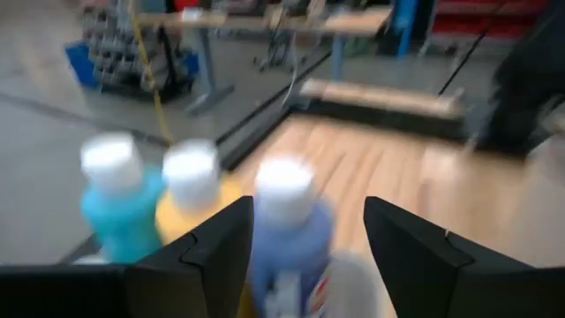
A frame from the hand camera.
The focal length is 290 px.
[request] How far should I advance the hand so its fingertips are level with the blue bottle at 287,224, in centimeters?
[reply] 1.8
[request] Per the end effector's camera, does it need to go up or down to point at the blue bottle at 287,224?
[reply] down
